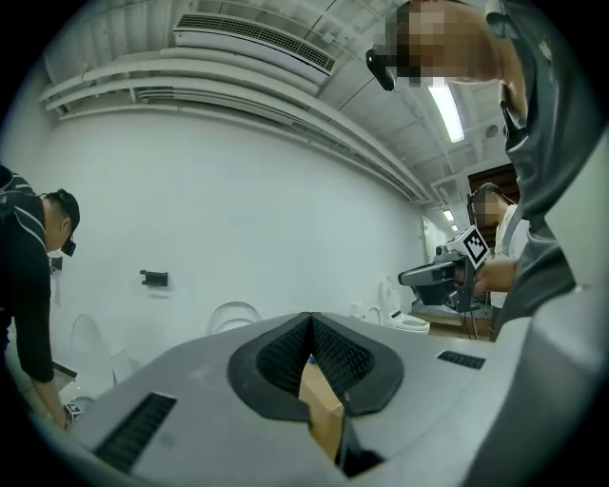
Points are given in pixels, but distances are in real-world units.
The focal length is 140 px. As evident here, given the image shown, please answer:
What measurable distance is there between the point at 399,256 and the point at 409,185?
4.267ft

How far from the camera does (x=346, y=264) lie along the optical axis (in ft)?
4.916

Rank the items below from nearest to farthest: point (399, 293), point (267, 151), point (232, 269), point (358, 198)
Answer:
point (232, 269) < point (267, 151) < point (358, 198) < point (399, 293)

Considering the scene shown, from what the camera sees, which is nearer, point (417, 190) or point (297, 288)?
point (297, 288)

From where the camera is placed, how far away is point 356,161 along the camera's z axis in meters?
1.718

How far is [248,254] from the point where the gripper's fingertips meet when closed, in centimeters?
100.8

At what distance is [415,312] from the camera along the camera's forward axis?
2.192m

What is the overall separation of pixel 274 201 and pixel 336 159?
1.121m

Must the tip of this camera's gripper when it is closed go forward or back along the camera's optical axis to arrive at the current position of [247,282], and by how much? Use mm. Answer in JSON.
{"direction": "forward", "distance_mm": 874}

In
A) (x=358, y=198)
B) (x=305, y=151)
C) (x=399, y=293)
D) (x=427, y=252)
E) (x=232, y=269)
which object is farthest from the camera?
(x=427, y=252)

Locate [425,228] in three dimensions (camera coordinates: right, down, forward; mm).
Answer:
(3266, -379, 3258)

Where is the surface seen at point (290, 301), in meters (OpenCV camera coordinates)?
(-0.126, 0.478, 1.121)

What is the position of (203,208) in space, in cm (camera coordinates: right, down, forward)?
(-73.7, -24.3, 88.7)

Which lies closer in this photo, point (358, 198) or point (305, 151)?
point (305, 151)

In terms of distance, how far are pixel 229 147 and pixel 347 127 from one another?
1143 millimetres

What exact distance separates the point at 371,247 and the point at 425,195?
6.985ft

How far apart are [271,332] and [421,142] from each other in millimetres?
2601

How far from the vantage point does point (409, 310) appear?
223.3 centimetres

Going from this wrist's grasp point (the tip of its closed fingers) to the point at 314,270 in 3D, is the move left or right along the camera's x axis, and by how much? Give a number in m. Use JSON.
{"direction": "right", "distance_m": 0.067}

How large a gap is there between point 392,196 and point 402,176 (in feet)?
1.488

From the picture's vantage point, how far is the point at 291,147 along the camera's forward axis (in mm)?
1369

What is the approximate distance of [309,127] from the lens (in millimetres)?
1305

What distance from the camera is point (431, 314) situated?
1919mm

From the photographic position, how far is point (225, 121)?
1.024 m

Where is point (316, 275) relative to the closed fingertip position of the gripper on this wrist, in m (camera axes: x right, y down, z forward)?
(0.085, 0.245, 1.171)

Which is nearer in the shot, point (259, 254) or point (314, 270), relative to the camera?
point (259, 254)

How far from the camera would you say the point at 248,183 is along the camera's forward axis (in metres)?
1.092
